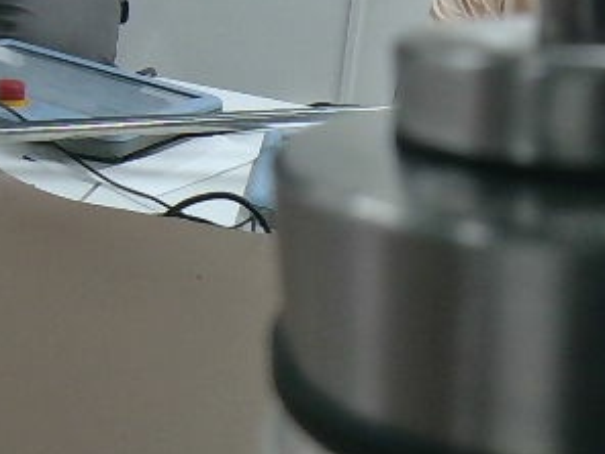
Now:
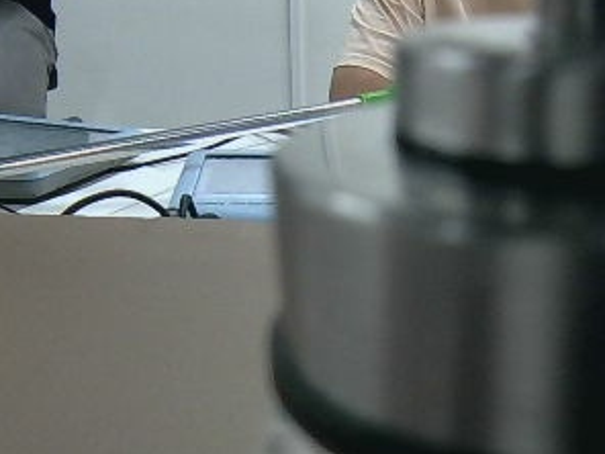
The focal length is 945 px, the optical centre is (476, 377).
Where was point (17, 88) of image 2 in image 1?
[93, 26]
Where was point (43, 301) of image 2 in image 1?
[172, 320]
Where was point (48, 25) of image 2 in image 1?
out of view
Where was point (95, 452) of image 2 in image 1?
out of view
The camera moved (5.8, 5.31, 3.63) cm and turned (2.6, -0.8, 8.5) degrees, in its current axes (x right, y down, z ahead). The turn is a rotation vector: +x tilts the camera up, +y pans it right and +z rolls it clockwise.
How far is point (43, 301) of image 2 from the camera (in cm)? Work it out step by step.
In image 1: (172, 320)
Lens distortion: small
Corrected for the turn = (172, 320) rotated by (-2.6, 0.8, -8.5) degrees = (185, 407)
Shift in x = 185 - 43 = 142 px
Pixels from centre = 185 - 476 = -291 px
Depth = (focal length × move right - pixels from centre × move ahead) / shift = (945 × 5.8 - (-291) × 3.63) / 142 = (5481 - (-1056.33)) / 142 = 6537.33 / 142 = 46.0 cm
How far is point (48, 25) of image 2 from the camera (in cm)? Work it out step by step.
In image 1: out of view, so can't triangulate
Estimated depth ≈ 152.3 cm
